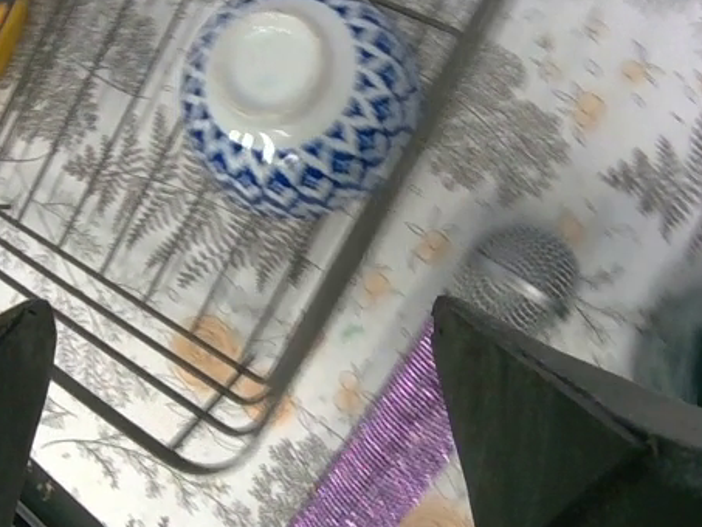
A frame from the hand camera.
The distance between the lens and the surface at (87, 41) is thirty-seven centimetres.
The distance between the lens and the surface at (572, 396) is nine centimetres.
The distance between the lens and the surface at (161, 51) is thirty-seven centimetres.
The distance between the lens and the surface at (394, 290) is thirty-four centimetres.
The distance between the lens and the surface at (73, 479) is thirty-six centimetres.
The distance between the lens and the surface at (254, 485) is thirty-five centimetres.
In the real scene, the surface at (161, 51) and the surface at (87, 41) are separated by five centimetres, point to point.
The z-distance from the camera to the surface at (440, 481) is thirty-four centimetres.
